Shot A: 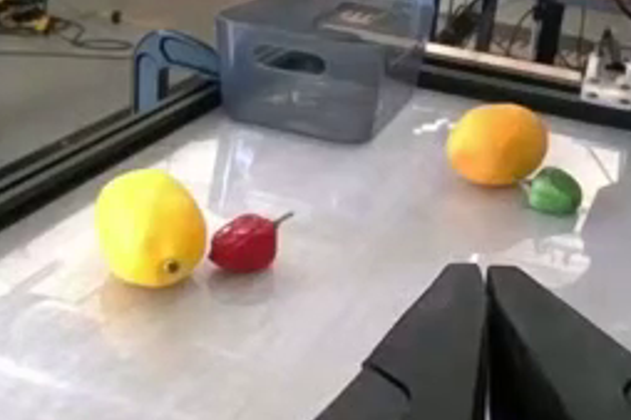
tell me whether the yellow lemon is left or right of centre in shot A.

left

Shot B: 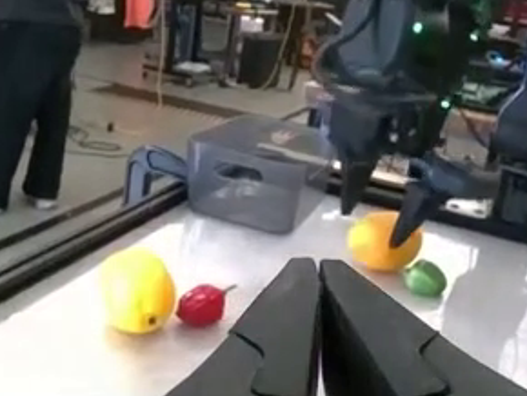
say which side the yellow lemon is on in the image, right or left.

left

